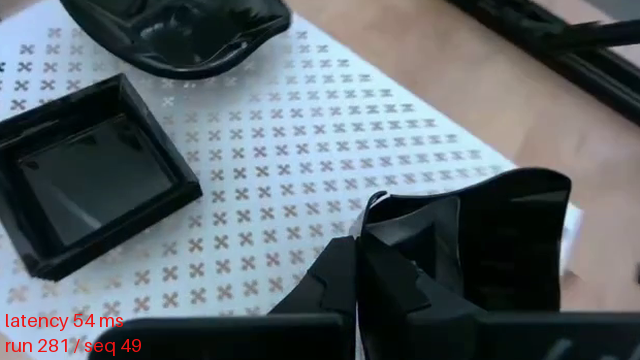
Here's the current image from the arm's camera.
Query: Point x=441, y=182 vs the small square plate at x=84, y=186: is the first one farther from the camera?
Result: Yes
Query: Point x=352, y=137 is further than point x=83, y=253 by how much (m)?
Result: About 0.064 meters
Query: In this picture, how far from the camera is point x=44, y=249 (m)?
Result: About 0.120 meters
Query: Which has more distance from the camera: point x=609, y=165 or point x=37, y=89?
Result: Point x=609, y=165
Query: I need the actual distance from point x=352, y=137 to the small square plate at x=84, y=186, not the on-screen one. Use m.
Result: About 0.128 meters
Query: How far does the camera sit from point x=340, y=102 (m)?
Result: About 0.195 meters
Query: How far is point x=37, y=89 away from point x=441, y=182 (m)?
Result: About 0.213 meters
